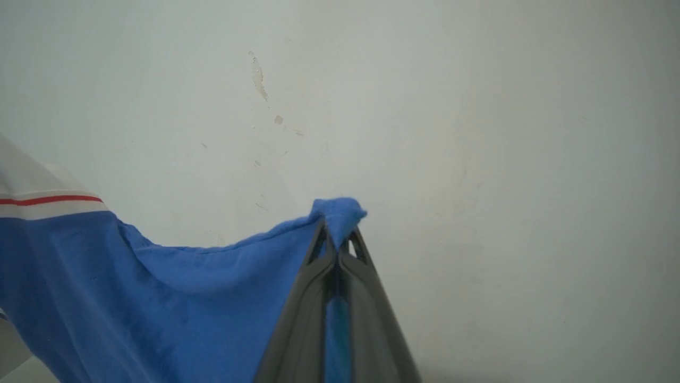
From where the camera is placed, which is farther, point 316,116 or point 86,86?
point 86,86

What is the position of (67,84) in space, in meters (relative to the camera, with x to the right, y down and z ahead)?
(-0.671, -0.262, 0.611)

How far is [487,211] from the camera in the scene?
17.86 inches

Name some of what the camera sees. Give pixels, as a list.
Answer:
- garment [186,288]

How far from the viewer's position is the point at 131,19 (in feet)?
1.675

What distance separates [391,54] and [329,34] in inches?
4.31

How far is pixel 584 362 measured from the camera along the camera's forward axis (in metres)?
0.495

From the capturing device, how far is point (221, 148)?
0.545 metres

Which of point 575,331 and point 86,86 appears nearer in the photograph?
point 575,331

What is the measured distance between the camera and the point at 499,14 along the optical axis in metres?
0.373

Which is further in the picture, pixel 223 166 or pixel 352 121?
pixel 223 166

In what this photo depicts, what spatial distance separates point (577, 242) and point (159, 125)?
847 mm

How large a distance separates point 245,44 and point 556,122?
0.535 meters

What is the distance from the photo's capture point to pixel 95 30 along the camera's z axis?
537 millimetres

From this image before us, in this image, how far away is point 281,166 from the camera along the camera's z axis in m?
0.523

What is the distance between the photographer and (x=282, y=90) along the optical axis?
0.479 meters

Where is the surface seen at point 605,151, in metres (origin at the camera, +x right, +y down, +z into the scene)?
(0.409, -0.060, 0.383)

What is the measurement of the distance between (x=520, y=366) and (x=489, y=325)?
12.7 cm
